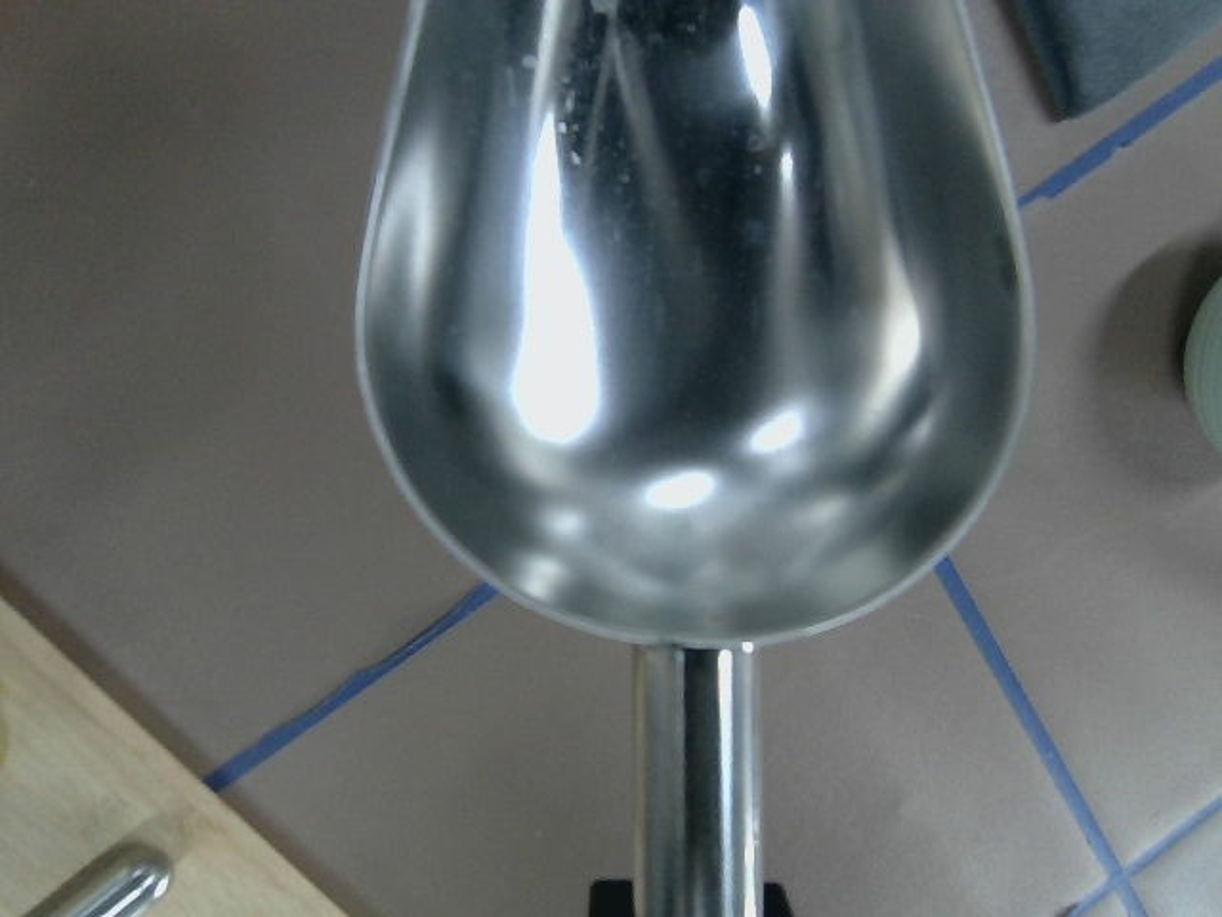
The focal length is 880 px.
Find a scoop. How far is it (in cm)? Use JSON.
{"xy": [694, 310], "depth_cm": 13.9}
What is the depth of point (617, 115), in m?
0.144
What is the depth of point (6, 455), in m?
0.335
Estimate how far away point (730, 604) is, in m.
0.130
